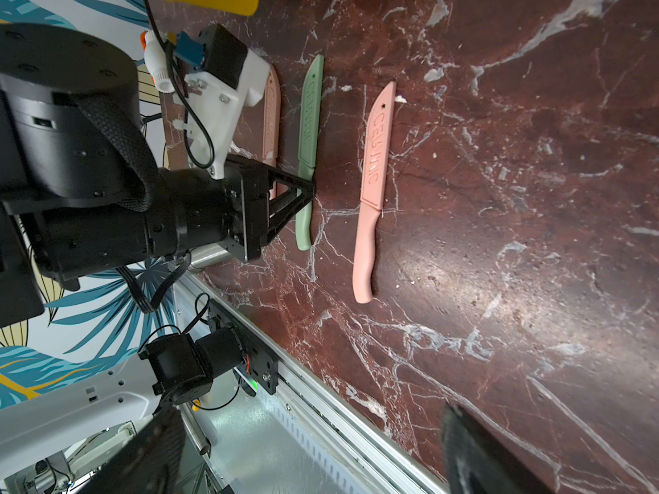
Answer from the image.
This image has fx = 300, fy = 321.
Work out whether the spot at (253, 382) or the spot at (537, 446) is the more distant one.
That would be the spot at (253, 382).
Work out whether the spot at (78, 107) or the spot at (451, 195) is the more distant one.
That would be the spot at (451, 195).
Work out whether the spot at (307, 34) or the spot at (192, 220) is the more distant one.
That would be the spot at (307, 34).
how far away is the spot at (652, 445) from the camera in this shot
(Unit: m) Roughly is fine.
About 0.17 m from the camera.
